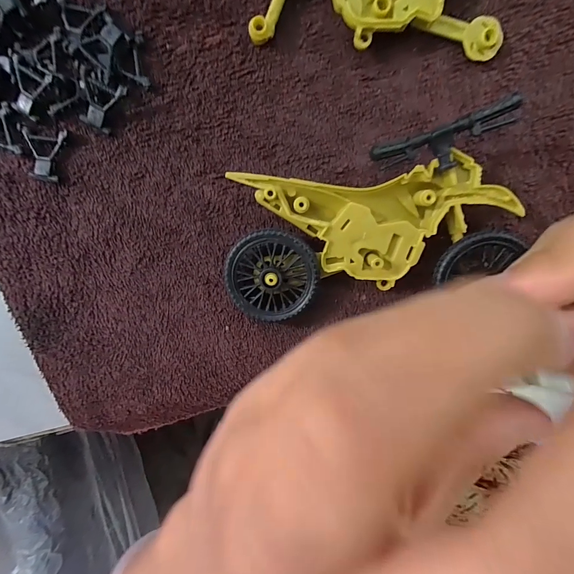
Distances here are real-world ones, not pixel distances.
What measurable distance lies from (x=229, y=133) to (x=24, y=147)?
82 millimetres

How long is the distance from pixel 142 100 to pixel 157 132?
0.041 feet

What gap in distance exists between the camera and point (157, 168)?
0.438ft

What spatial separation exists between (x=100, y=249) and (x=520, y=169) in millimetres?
178

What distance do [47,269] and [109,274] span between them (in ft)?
0.083

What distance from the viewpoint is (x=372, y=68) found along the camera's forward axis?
127 mm

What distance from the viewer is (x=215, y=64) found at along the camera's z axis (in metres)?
0.128

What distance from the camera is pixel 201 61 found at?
0.128 metres

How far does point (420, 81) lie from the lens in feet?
0.420

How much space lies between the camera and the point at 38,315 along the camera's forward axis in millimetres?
141

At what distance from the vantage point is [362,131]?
0.132 m

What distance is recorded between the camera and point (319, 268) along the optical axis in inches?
5.12

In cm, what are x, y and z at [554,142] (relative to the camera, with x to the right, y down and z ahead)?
(10.8, -5.8, 13.1)

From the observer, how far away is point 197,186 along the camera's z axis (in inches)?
5.30

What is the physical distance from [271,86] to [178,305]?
3.86 inches

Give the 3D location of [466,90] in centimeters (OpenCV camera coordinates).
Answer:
(7.2, -7.8, 12.9)

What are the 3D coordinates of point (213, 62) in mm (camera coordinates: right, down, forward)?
(-29, -88, 127)
